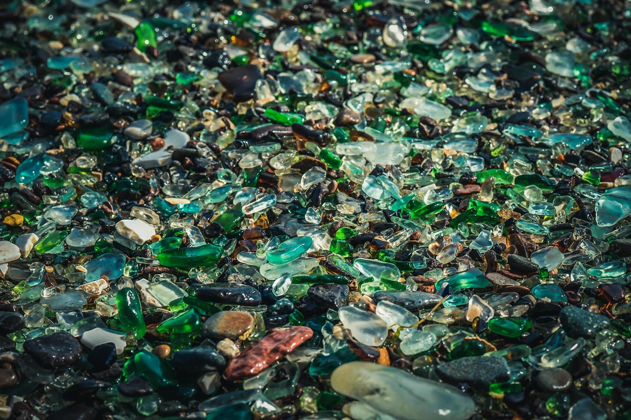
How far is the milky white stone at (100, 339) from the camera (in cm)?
69.8
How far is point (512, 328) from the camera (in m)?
0.69
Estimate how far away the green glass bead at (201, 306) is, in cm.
71.5
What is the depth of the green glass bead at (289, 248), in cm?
73.7
